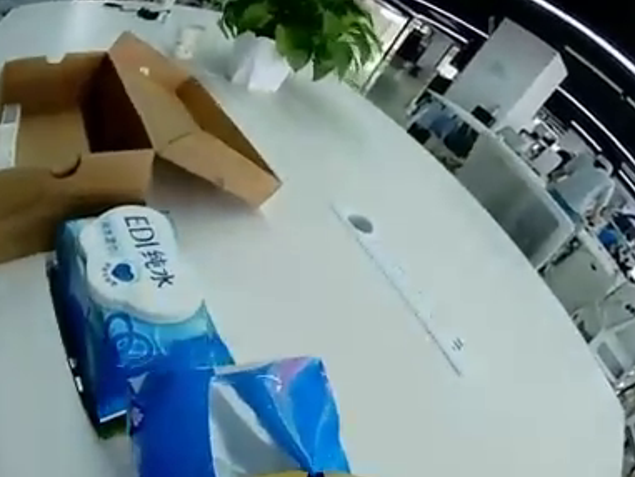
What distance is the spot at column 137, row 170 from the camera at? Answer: About 10.0 inches
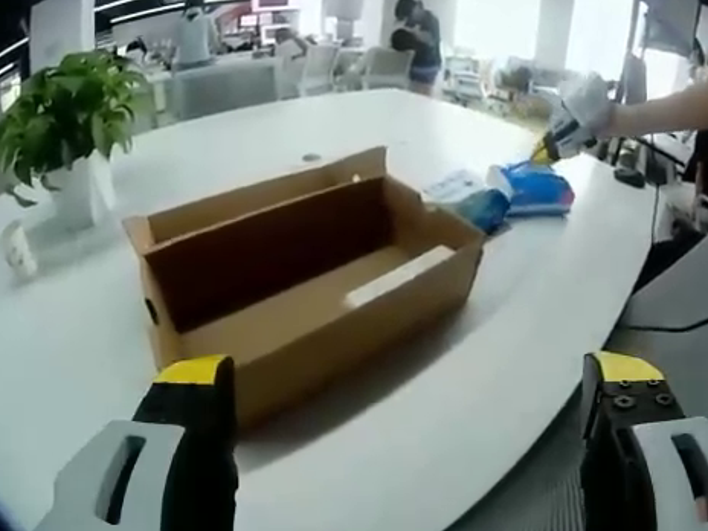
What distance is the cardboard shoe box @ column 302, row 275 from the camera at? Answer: About 14.8 inches
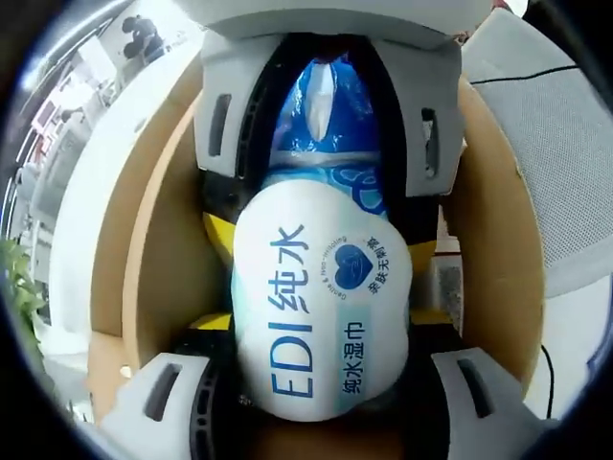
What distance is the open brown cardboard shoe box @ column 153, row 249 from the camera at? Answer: About 2.3 inches
